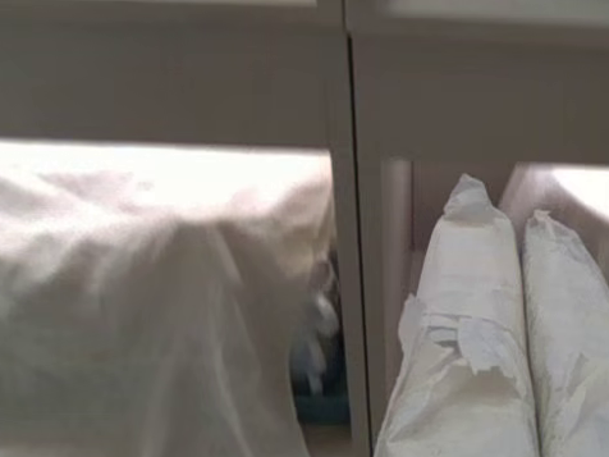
* **sensor-to-point at column 129, row 256 distance:** 0.78 m.
* **camera-to-point at column 115, row 215 distance:** 0.81 m.
* **measured distance the point at column 360, row 323 to the point at column 134, row 27:** 0.27 m.
* **depth to the point at column 360, row 323:** 0.64 m.
* **distance from camera to the point at column 315, row 242:** 0.78 m.
